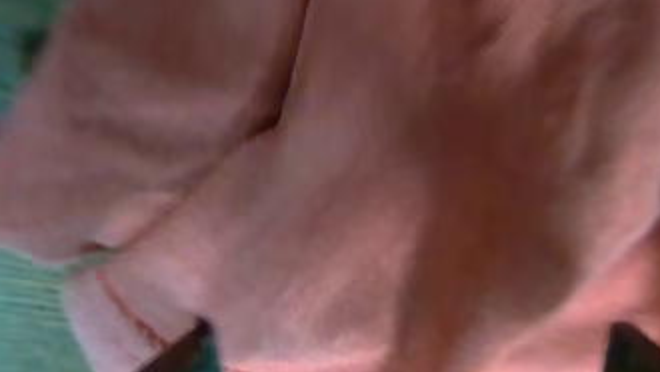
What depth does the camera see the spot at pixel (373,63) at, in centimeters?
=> 12.0 cm.
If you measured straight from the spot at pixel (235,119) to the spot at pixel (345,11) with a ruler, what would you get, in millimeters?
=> 30 mm.
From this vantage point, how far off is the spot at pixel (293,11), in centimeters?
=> 11.5 cm.
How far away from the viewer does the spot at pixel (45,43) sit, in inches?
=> 4.5 in.
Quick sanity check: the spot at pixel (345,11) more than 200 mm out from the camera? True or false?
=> False.
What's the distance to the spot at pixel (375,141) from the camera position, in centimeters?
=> 12.7 cm.
